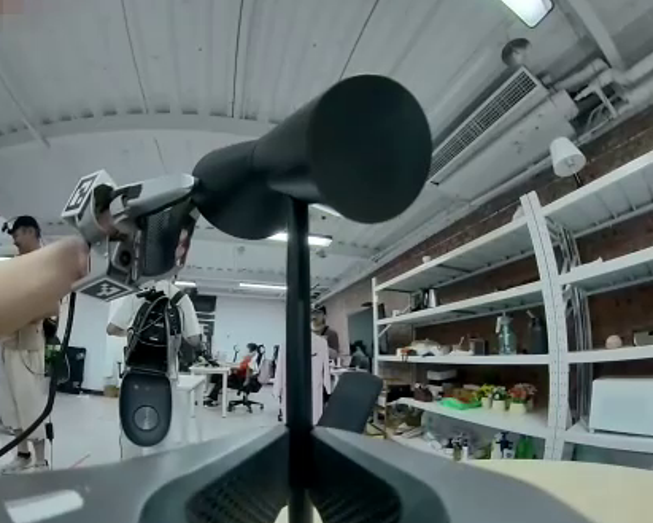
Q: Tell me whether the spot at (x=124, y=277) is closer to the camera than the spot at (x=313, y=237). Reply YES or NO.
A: YES
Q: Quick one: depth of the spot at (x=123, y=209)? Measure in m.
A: 0.21 meters
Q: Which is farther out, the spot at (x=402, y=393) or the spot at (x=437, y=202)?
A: the spot at (x=437, y=202)
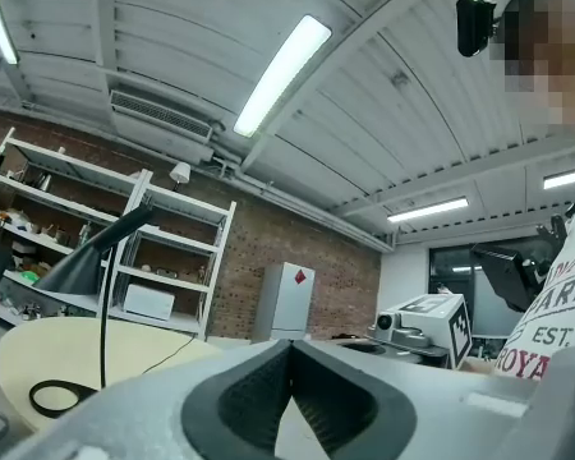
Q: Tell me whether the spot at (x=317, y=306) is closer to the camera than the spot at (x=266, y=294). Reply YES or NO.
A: NO
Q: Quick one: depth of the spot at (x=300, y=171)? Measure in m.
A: 2.73 meters
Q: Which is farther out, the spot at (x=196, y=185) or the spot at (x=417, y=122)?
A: the spot at (x=196, y=185)
